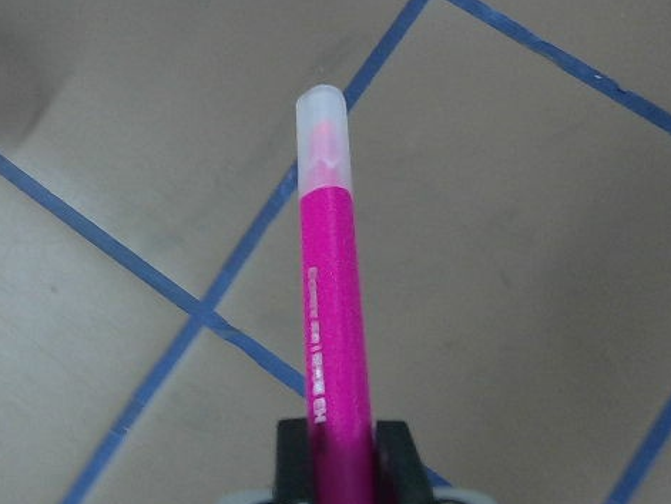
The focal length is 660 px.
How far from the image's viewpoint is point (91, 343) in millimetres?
382

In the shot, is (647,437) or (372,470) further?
(647,437)

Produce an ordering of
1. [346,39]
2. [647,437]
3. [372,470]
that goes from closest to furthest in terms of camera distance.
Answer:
[372,470] → [647,437] → [346,39]

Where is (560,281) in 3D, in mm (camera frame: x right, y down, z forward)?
(124, 16, 371)

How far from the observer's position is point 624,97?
1.239ft

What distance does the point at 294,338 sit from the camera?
0.376m

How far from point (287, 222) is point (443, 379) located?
0.407 feet

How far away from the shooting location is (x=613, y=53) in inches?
14.96

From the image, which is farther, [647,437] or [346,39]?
[346,39]

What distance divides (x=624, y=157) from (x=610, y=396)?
131 mm

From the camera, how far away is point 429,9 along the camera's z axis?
38.8 cm

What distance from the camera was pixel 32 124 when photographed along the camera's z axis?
0.396 m

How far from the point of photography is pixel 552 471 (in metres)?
0.363

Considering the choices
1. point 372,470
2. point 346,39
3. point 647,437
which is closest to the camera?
point 372,470

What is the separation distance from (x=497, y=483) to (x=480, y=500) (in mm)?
258

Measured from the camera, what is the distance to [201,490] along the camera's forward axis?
1.220 feet

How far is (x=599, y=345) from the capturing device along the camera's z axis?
0.367m

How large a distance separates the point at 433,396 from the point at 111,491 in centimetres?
19.0

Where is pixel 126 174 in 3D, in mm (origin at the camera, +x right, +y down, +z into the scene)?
(-126, -47, 390)

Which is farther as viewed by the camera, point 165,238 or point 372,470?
point 165,238

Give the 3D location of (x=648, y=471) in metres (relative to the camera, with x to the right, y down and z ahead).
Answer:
(0.164, 0.115, 0.360)

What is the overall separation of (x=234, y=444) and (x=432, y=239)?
0.527 feet

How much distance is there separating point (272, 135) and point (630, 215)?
206 mm
